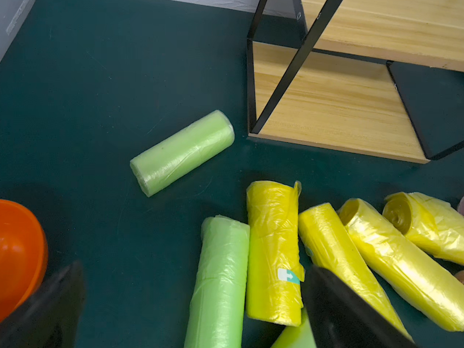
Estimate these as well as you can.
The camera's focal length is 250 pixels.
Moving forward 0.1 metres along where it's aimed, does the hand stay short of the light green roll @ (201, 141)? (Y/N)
Y

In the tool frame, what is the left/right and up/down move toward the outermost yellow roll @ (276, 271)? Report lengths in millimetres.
79 millimetres right, 128 millimetres down

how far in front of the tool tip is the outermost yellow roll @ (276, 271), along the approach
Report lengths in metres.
0.100 metres

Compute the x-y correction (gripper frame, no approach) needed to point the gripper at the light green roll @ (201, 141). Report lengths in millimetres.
6 millimetres right, 52 millimetres down

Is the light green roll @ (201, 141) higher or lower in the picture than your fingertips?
higher

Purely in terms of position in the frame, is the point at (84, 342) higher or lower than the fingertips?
lower

